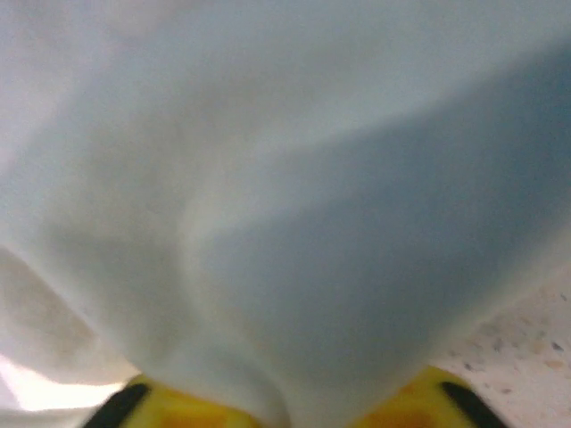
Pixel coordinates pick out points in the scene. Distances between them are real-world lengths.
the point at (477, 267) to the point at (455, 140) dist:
3.1cm
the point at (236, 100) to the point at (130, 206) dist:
4.1cm
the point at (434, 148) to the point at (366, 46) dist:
2.7cm
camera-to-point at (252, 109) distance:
8.1cm
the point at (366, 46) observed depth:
7.4cm
